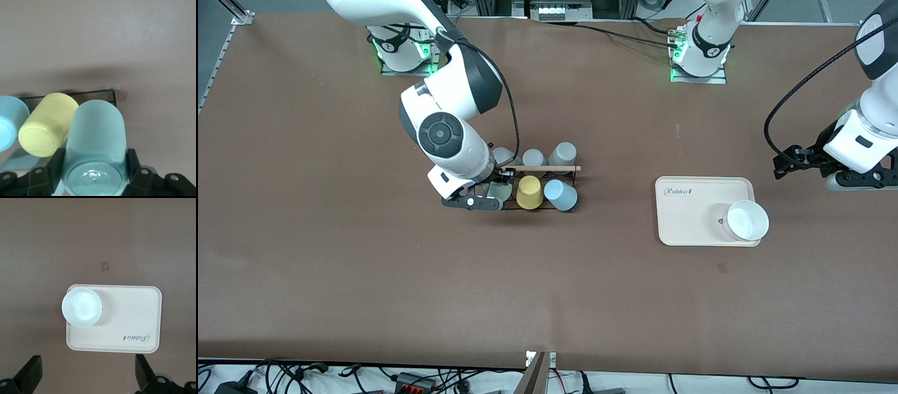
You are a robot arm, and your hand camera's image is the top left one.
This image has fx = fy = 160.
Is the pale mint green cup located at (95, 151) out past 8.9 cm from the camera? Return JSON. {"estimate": true}
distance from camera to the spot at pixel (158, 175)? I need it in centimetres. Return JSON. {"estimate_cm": 11.3}
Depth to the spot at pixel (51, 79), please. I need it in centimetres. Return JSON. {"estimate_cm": 35.3}
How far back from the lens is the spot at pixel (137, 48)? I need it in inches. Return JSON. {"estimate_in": 12.4}
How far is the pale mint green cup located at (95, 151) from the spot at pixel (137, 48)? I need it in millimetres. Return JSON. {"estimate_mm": 247}
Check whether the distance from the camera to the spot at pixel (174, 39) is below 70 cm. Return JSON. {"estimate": true}
